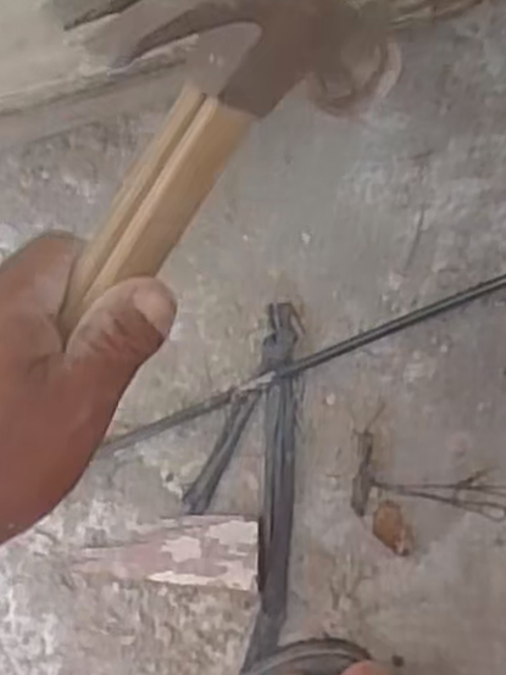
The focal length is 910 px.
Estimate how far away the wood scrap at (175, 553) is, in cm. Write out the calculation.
Opposite edges: (70, 552), (257, 568)
Real span ≈ 9.7 cm
Span in pixels = √((257 - 70)² + (568 - 552)²) = 188 px
Distance = focal length · real span / span in pixels = 910 · 9.7 / 188 = 47.0 cm
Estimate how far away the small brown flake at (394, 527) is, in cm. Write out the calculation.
Opposite edges: (379, 501), (405, 556)
Real span ≈ 3.1 cm
Span in pixels = √((405 - 379)² + (556 - 501)²) = 61 px
Distance = focal length · real span / span in pixels = 910 · 3.1 / 61 = 46.2 cm
